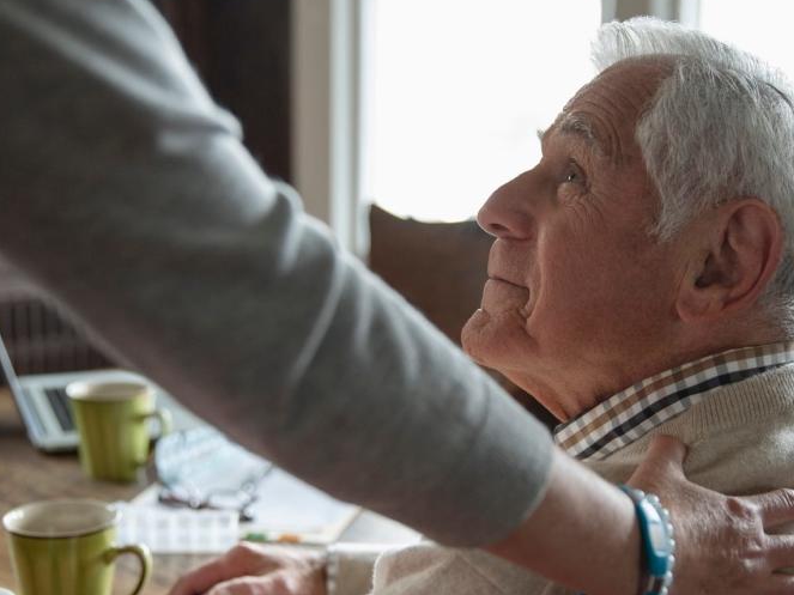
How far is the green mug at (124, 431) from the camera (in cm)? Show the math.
Edge pixels: (118, 378), (118, 484)
Physical span ~ 15.8 cm
Span in the image = 484 - 378 = 106 px
Focal length ~ 1140 px
Distance = focal length * physical span / span in the image = 1140 * 15.8 / 106 = 169.9 cm
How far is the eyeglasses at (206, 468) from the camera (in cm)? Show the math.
Edge pixels: (153, 448), (271, 474)
Physical span ~ 18.0 cm
Span in the image = sqrt((271 - 153)**2 + (474 - 448)**2) = 121 px
Distance = focal length * physical span / span in the image = 1140 * 18.0 / 121 = 169.6 cm
